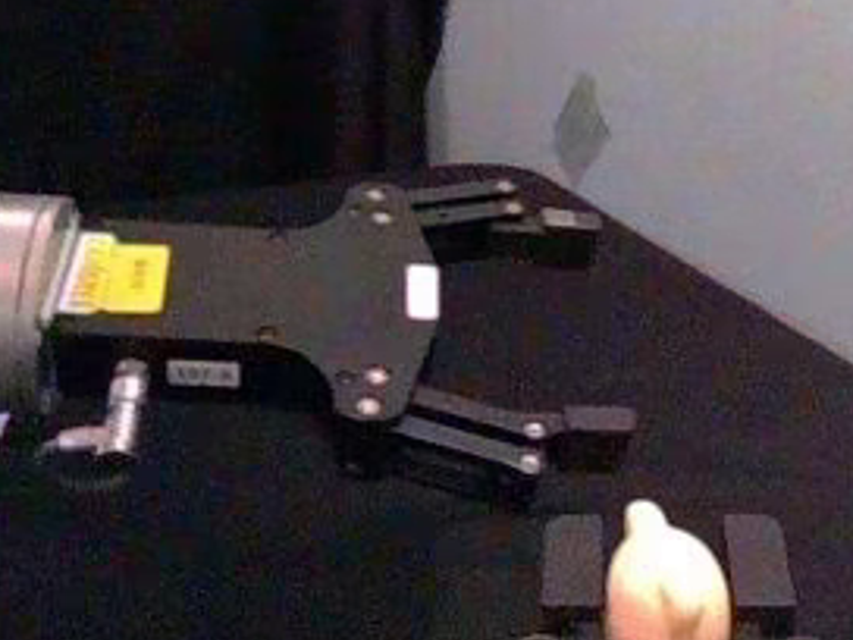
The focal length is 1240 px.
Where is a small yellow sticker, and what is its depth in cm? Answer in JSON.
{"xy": [120, 280], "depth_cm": 32.0}
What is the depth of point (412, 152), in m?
1.008
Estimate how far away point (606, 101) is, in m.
0.791
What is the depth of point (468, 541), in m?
0.454
